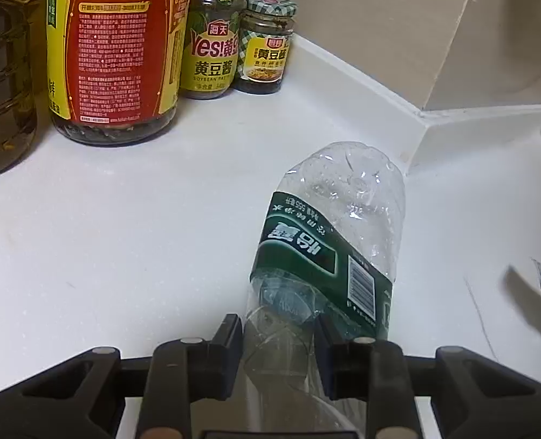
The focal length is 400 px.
Query: From the camera's point of view, is the white counter @ 47,234 more than 4 inches away? Return a boolean.
Result: True
Query: Need to know if point 38,342 is further from the camera than point 234,64. Return a boolean.
Result: False
Query: How far does the camera sit from point 493,78? No need to be exact. Use a full sentence.
Result: The estimated depth of point 493,78 from the camera is 15 inches.
Query: depth from camera for point 430,348
No need to be exact. Use a full sentence.
Result: Point 430,348 has a depth from the camera of 8 inches.
Query: When you look at this picture and think about how far things are from the camera, which would you say is nearer, point 200,20 or point 58,168? Use a full sentence.
Result: The nearer to the camera, of point 200,20 and point 58,168, is point 58,168.
